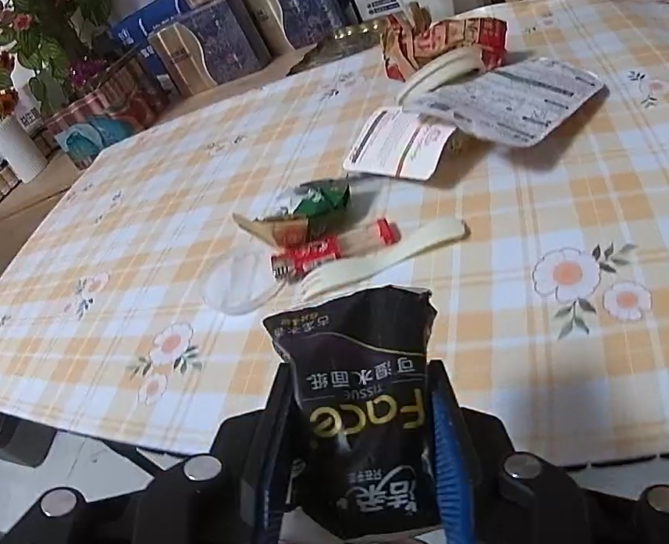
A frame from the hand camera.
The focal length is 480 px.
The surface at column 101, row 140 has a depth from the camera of 34.3 inches.
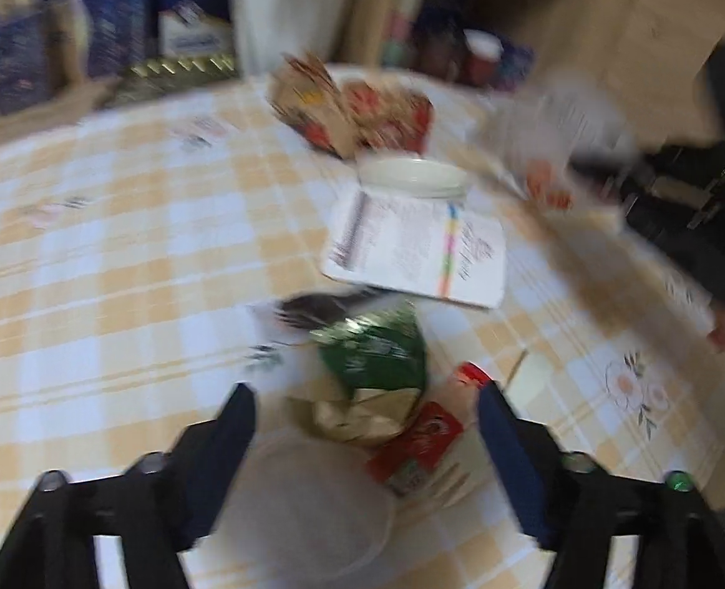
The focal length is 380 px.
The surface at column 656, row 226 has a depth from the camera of 5.7 inches.
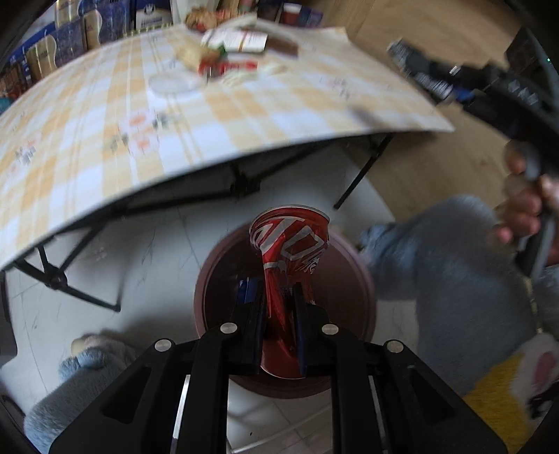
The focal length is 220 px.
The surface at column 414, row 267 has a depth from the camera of 11.6 inches.
